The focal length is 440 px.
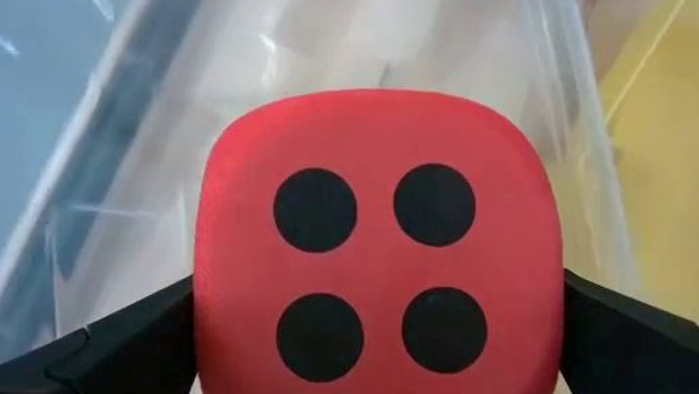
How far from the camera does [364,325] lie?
7.8cm

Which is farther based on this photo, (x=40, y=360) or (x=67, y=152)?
(x=67, y=152)

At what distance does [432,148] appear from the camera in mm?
81

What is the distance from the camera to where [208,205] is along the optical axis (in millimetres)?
80

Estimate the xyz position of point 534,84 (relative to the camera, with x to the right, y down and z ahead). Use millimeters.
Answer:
(106, -64, 257)

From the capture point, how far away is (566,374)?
0.093 meters

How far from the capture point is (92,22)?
0.253m

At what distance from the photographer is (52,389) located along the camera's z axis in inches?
2.14

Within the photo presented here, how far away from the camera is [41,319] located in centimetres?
23.1

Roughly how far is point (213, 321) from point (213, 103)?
199 millimetres

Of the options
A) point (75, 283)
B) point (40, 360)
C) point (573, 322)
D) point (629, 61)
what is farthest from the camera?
point (629, 61)

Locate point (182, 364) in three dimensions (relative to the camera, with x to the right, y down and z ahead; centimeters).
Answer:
(-3.4, 3.4, 8.6)

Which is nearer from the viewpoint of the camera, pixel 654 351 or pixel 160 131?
pixel 654 351

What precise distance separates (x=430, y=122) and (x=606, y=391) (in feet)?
0.198

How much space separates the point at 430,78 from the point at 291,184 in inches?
7.79

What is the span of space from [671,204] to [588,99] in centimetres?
7.4

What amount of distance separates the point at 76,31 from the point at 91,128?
0.060 metres

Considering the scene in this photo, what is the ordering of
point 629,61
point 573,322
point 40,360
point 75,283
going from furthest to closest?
point 629,61
point 75,283
point 573,322
point 40,360

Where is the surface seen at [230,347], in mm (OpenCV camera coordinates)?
(-22, 27, 78)

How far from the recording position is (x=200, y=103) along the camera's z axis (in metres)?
0.254

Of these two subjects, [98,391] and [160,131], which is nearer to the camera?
[98,391]

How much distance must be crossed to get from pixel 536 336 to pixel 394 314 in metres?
0.027

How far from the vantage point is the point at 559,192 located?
0.249 m
